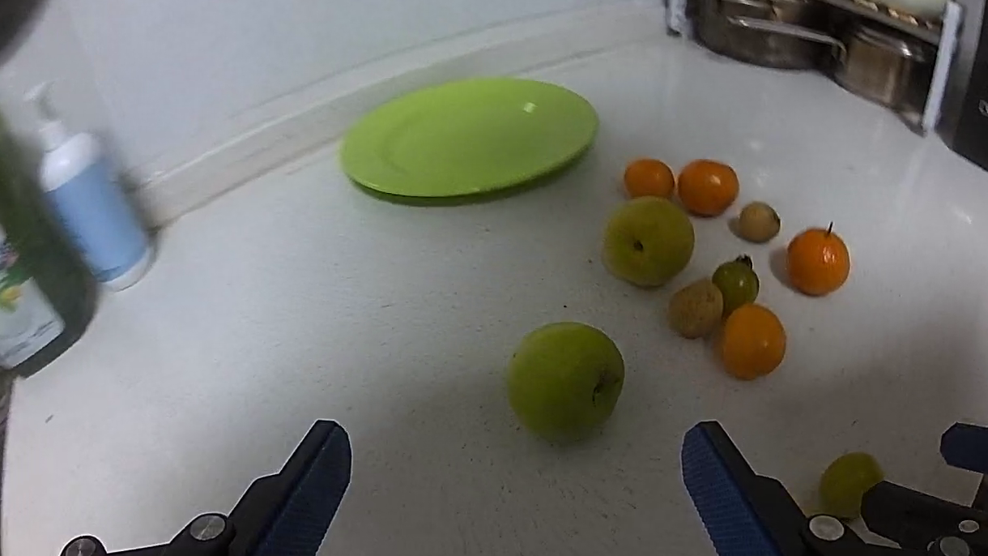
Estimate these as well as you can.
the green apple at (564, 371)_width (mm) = 47
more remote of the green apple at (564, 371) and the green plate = green plate
